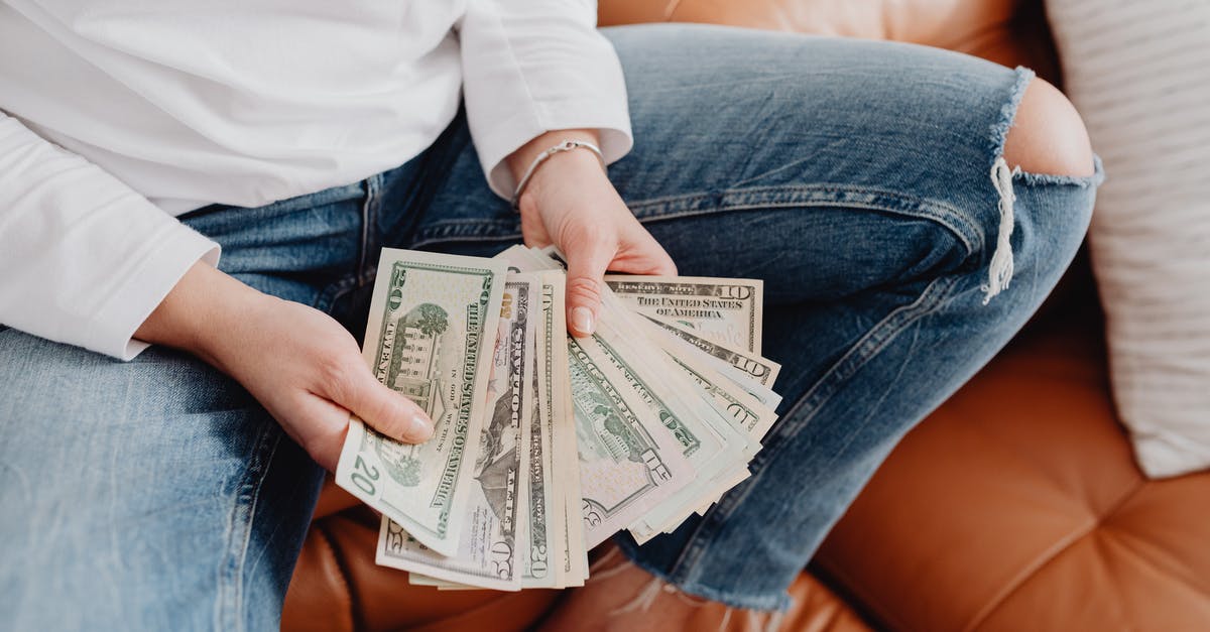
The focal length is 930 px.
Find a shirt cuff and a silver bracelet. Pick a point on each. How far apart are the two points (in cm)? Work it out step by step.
Shirt cuff: pixel (545, 124), depth ~ 53.7 cm
Silver bracelet: pixel (547, 156), depth ~ 54.0 cm
Difference in the image plane ~ 1.9 cm
Depth difference = 54.0 - 53.7 = 0.3 cm
Total distance = sqrt(difference in the image plane**2 + depth difference**2) = sqrt(1.9**2 + 0.3**2) = 1.9 cm
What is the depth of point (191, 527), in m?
0.40
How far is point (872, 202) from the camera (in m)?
0.51
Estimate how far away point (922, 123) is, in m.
0.51
